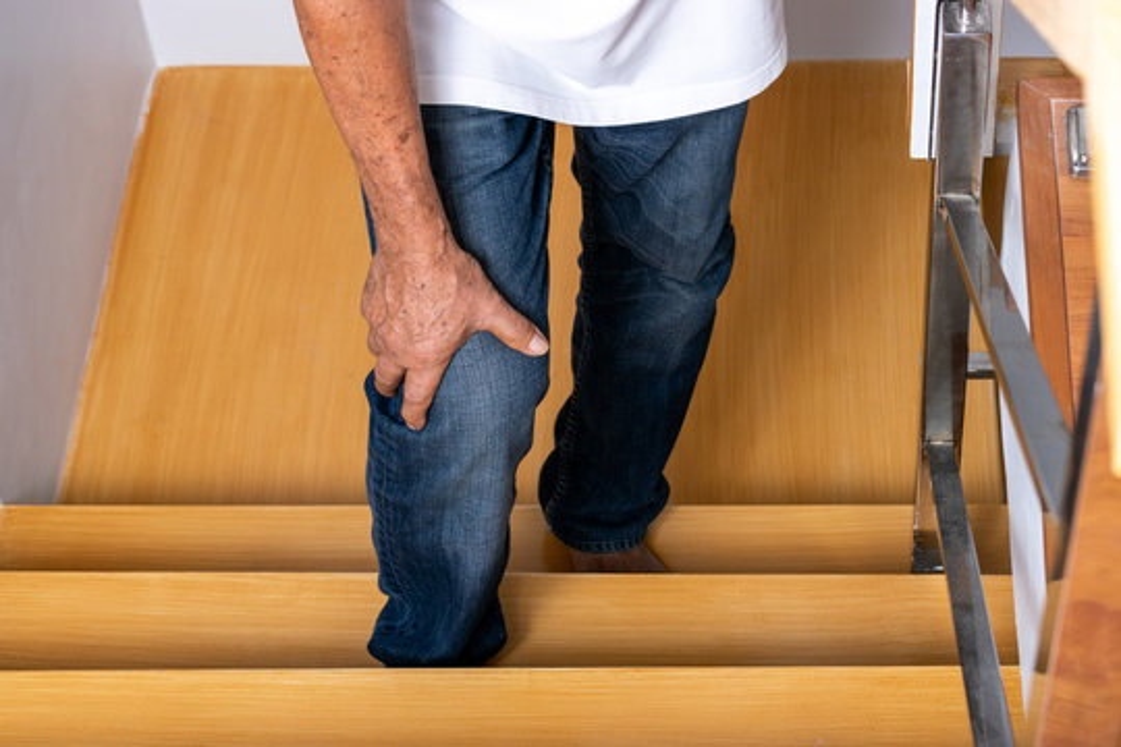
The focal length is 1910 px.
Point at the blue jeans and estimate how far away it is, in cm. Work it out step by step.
Location: (503, 386)
Endpoints: (420, 665), (652, 125)
Span in the image = √((652 - 420)² + (665 - 125)²) = 588 px
Actual span ≈ 62.0 cm
Distance = focal length · actual span / span in the image = 1910 · 62.0 / 588 = 201.4 cm
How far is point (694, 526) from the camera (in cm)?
245.3
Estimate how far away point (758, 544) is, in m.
2.42
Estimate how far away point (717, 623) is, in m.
2.16
